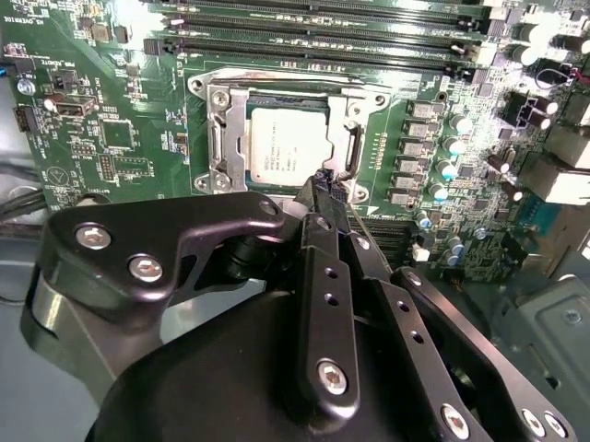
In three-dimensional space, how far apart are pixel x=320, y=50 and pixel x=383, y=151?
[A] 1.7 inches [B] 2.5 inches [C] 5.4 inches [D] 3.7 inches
[B]
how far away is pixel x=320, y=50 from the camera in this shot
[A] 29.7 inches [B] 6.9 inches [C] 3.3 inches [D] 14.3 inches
[B]
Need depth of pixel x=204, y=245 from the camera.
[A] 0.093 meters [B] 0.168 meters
[A]
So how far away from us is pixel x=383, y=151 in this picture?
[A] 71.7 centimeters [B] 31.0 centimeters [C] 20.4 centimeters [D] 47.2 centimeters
[C]
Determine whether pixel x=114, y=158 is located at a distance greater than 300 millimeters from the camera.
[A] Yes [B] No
[B]
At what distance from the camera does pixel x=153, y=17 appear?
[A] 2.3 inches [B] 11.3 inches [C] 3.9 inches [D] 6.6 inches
[D]
